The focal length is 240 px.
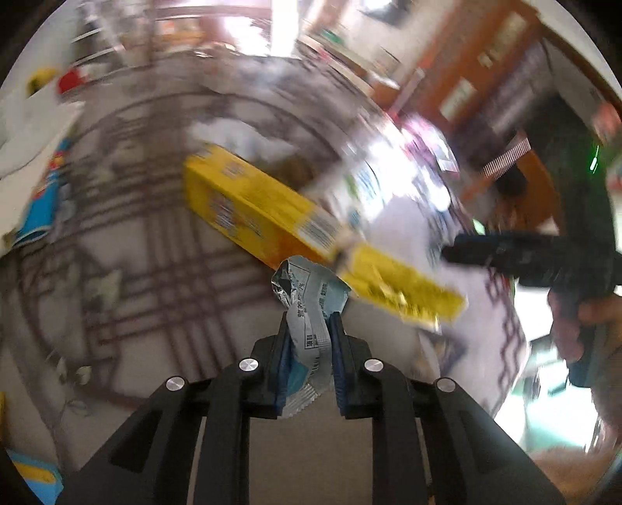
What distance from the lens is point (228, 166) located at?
0.16 metres

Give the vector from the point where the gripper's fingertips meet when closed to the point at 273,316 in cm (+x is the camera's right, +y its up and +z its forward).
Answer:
(-3.0, -0.8, 5.5)

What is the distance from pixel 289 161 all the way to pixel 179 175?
11.9 cm

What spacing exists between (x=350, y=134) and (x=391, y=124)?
0.234 ft

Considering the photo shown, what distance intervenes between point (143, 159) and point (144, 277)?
14.9 cm

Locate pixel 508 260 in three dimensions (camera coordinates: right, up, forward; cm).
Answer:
(12.6, 0.1, 11.5)

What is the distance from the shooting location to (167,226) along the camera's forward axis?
186 millimetres

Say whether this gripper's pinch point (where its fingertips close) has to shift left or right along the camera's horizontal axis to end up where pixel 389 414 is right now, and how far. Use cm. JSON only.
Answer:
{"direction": "right", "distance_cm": 2.2}

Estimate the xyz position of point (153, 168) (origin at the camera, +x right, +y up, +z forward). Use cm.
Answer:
(-17.2, 10.2, 20.5)

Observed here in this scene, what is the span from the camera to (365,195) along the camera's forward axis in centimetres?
21.4

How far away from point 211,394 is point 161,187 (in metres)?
0.21

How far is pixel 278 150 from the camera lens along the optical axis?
0.21 meters

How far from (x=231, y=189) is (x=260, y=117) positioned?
21.5 cm

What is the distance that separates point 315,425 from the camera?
0.15 meters

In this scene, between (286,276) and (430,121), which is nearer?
(286,276)

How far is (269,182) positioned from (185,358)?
145mm

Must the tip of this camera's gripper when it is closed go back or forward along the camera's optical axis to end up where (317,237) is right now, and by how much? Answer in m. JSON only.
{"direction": "forward", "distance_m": 0.025}

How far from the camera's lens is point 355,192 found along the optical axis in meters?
0.20

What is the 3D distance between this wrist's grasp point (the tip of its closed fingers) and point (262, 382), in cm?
6.1

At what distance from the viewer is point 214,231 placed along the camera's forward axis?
7.86 inches

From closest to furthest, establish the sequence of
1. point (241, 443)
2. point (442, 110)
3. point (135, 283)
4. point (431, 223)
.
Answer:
point (241, 443) → point (135, 283) → point (431, 223) → point (442, 110)

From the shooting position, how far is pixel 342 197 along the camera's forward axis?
190mm

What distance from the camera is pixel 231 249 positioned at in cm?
19.8

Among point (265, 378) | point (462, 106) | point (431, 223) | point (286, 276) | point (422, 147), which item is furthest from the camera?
point (462, 106)

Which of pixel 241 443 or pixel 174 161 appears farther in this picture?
pixel 174 161

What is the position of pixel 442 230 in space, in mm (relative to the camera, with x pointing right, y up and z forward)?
(195, 46, 314)

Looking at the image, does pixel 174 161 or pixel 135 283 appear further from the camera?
pixel 174 161
